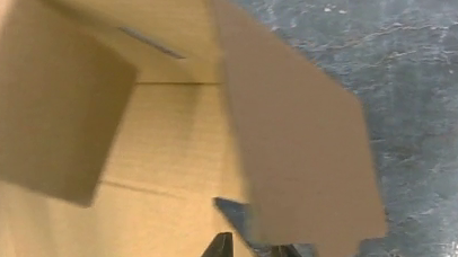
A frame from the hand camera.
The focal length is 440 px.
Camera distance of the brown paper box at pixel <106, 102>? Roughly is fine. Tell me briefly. Roughly 13 centimeters.
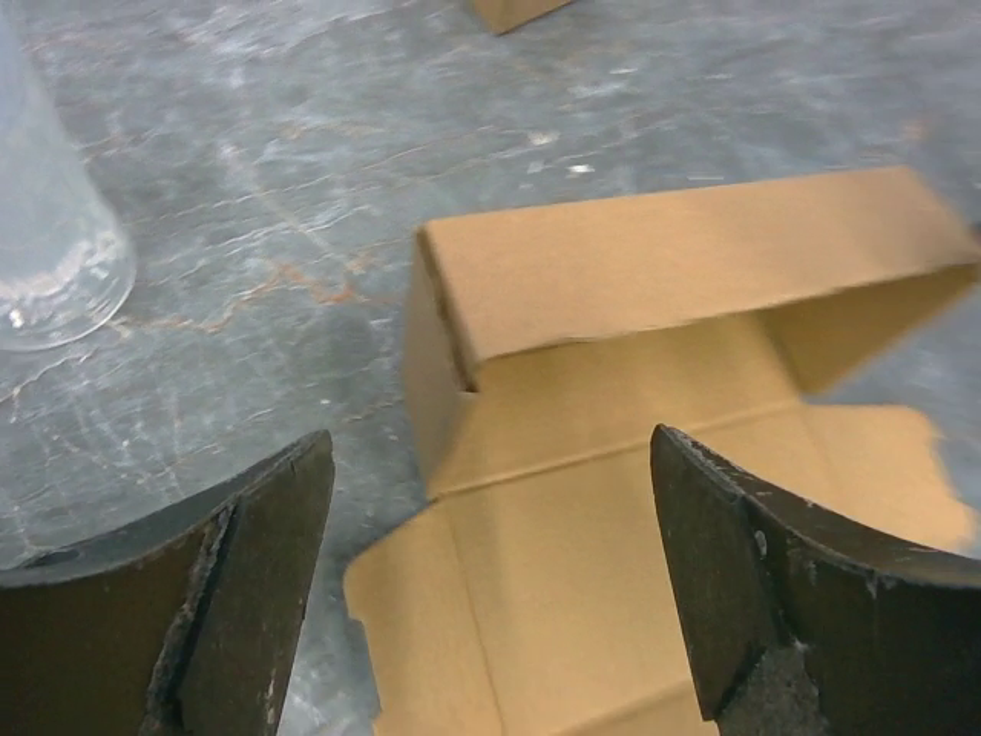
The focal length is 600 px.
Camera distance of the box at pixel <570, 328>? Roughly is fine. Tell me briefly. Roughly 15 centimeters.
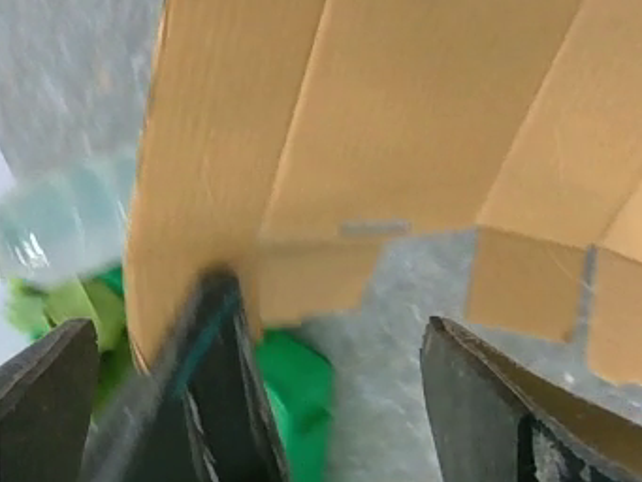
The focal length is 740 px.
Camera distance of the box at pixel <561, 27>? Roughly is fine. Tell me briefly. Roughly 25 centimeters.
